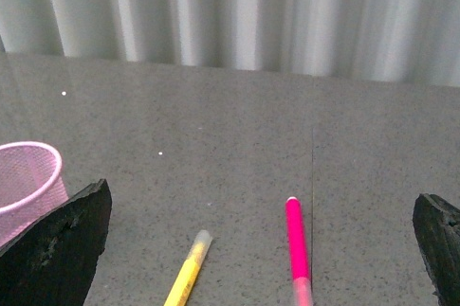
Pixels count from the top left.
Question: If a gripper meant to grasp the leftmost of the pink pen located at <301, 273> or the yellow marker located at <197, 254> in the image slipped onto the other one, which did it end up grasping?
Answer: the pink pen

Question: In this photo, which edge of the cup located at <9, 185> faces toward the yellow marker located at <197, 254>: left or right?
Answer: right

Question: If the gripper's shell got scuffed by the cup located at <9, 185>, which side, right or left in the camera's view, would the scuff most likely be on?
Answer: left

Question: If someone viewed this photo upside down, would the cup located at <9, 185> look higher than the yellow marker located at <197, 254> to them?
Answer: no

